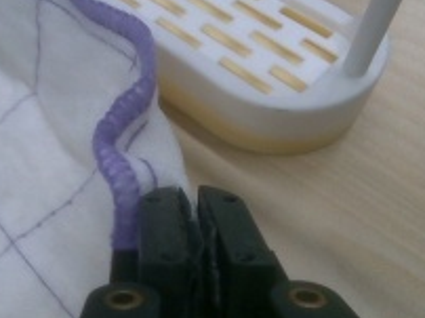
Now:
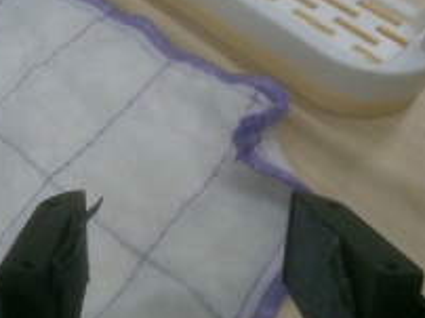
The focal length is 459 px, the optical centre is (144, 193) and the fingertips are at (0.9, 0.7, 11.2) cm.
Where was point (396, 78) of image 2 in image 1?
[313, 114]
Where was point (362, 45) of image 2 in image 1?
[283, 65]
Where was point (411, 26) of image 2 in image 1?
[343, 37]
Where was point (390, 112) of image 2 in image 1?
[316, 148]
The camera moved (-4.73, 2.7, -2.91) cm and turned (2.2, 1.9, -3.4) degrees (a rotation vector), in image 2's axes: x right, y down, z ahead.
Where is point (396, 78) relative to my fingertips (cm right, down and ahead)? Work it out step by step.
In image 1: (313, 114)
Lens distortion: small
With the camera's turn undone = (313, 114) rotated by (-2.2, -1.9, 3.4) degrees = (299, 142)
Shift in x = 299 - 396 = -97 px
Pixels from centre = 299 - 144 = 155 px
Depth = (focal length * move right - pixels from centre * move ahead) / shift = (459 * (-4.73) - 155 * (-2.91)) / (-97) = (-2171.07 - (-451.05)) / (-97) = -1720.02 / (-97) = 17.7 cm
Right of the camera = (x - centre x) * depth / focal length = (396 - 144) * 17.7 / 459 = 9.7 cm
Down from the camera = (y - centre y) * depth / focal length = (78 - 193) * 17.7 / 459 = -4.4 cm
From the fingertips = (right, down, depth) - fingertips = (9.7, -4.4, 17.7) - (0.9, 0.7, 11.2) = (8.8, -5.1, 6.5) cm
Would the fingertips close on that exact spot? no
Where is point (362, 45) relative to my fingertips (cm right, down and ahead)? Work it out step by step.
In image 1: (283, 65)
Lens distortion: small
With the camera's turn undone = (283, 65) rotated by (-2.2, -1.9, 3.4) degrees = (272, 93)
Shift in x = 272 - 362 = -90 px
Pixels from centre = 272 - 144 = 128 px
Depth = (focal length * move right - pixels from centre * move ahead) / shift = (459 * (-4.73) - 128 * (-2.91)) / (-90) = (-2171.07 - (-372.48)) / (-90) = -1798.59 / (-90) = 20.0 cm
Right of the camera = (x - centre x) * depth / focal length = (362 - 144) * 20.0 / 459 = 9.5 cm
Down from the camera = (y - centre y) * depth / focal length = (45 - 193) * 20.0 / 459 = -6.4 cm
From the fingertips = (right, down, depth) - fingertips = (9.5, -6.4, 20.0) - (0.9, 0.7, 11.2) = (8.6, -7.1, 8.8) cm
Would the fingertips close on that exact spot? no
